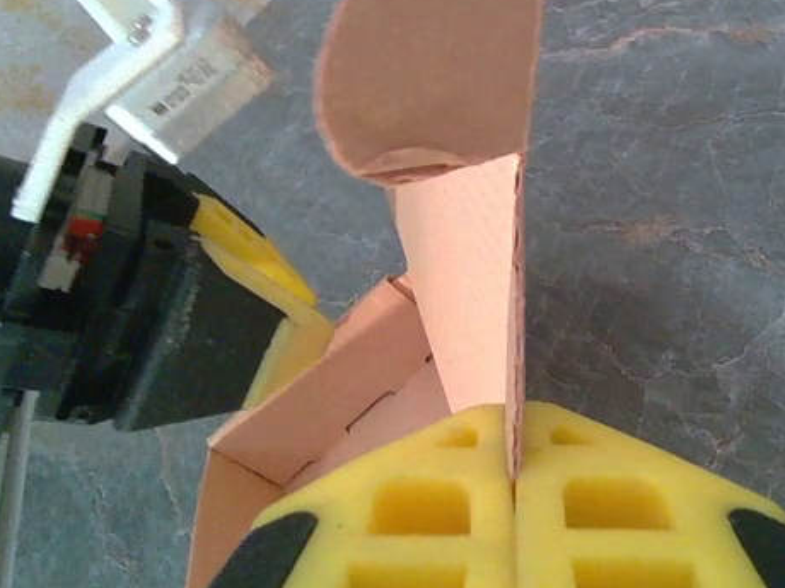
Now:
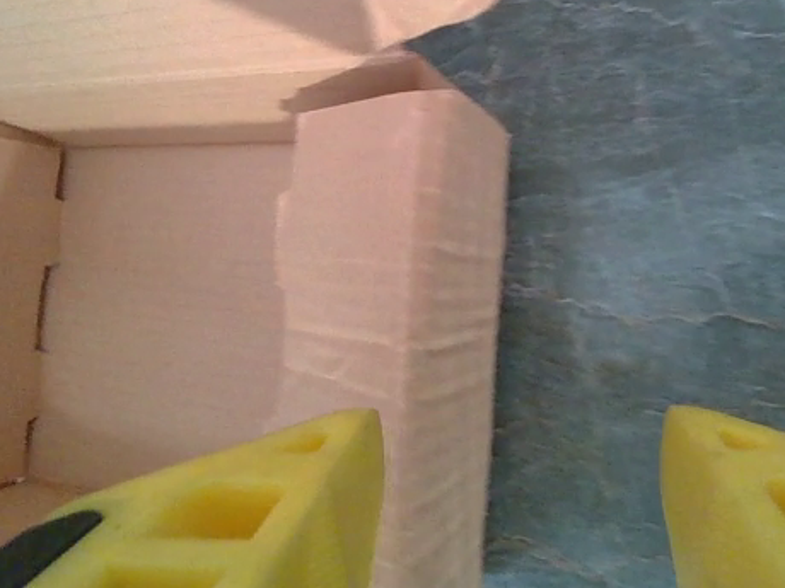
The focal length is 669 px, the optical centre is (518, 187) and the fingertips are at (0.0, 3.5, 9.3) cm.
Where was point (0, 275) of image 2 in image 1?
[364, 371]
